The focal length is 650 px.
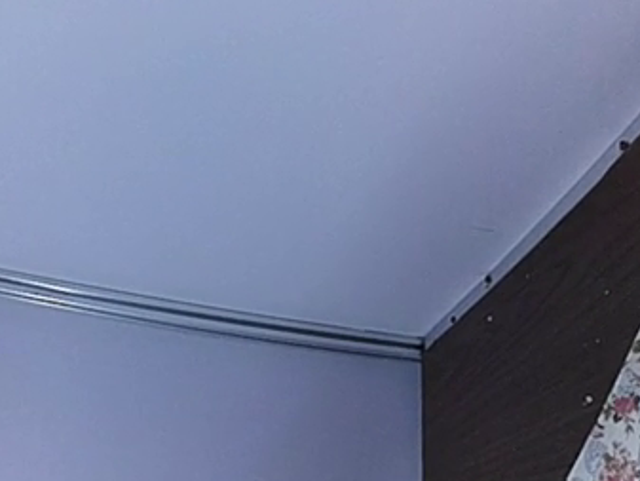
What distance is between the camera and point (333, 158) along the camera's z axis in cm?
58.4

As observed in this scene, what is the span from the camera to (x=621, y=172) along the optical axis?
19.23 inches

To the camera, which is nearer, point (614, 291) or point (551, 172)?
point (614, 291)

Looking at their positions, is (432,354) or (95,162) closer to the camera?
(95,162)

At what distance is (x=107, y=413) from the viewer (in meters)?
0.78

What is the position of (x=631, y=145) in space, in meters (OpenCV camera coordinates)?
(0.253, -0.077, 0.478)

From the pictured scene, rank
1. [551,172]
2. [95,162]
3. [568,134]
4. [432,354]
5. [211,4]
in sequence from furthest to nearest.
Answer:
[432,354], [95,162], [551,172], [568,134], [211,4]

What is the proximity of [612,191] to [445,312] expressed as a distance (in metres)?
0.37

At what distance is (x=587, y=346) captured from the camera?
498 mm

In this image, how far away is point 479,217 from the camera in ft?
2.11

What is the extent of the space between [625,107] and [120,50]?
1.369 ft

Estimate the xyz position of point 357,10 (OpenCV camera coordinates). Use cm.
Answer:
(2.6, -16.4, 43.9)

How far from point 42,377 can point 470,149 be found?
608 millimetres

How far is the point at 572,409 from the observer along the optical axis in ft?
1.64

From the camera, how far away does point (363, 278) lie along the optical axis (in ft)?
2.52

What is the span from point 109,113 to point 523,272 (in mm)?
429

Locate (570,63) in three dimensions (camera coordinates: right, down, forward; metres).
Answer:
(0.193, -0.136, 0.459)

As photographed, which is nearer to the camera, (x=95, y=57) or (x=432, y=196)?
(x=95, y=57)

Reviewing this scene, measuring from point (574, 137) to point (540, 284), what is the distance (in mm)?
147

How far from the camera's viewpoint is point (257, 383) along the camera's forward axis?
84.7 centimetres

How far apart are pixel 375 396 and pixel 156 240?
1.191ft

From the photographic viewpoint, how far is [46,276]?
0.84m

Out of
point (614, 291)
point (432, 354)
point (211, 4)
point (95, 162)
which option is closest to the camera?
point (211, 4)
